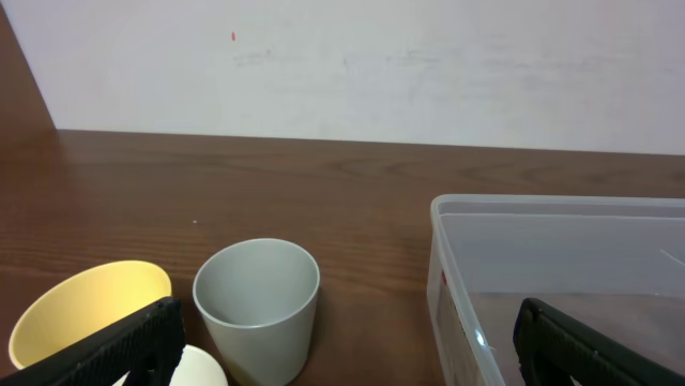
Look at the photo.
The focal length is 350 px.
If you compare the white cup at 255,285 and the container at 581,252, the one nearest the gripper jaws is the white cup.
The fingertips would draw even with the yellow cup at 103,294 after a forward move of 0.10 m.
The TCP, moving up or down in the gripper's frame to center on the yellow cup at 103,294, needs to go 0.09 m down.
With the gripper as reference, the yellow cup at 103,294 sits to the left.
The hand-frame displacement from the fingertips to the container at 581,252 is 0.22 m right, 0.12 m down and 0.19 m forward.
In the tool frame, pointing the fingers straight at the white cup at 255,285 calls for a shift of 0.07 m left and 0.11 m down.
